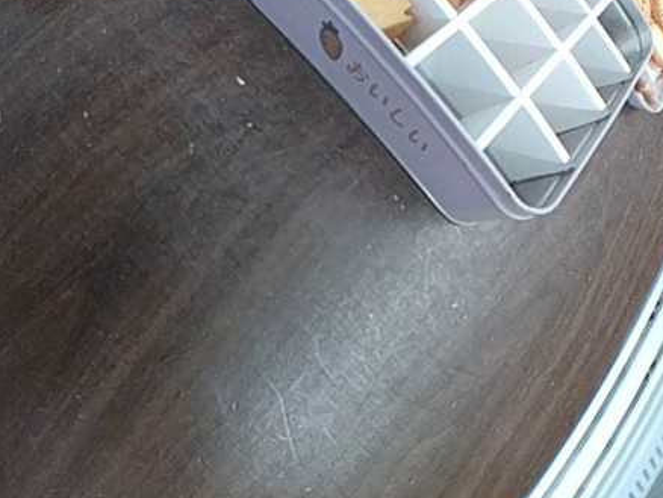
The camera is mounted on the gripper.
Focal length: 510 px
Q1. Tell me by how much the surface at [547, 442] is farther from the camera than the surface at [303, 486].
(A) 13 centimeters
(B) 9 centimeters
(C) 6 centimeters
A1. C

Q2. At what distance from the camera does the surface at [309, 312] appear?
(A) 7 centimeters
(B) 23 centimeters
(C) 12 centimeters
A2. B

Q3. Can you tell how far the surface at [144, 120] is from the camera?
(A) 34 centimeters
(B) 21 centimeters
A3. B

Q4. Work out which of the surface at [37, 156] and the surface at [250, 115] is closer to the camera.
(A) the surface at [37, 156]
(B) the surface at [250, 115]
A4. A

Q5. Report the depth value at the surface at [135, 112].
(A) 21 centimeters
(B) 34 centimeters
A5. A

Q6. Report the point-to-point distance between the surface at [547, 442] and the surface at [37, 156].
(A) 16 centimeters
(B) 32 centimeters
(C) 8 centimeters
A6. B

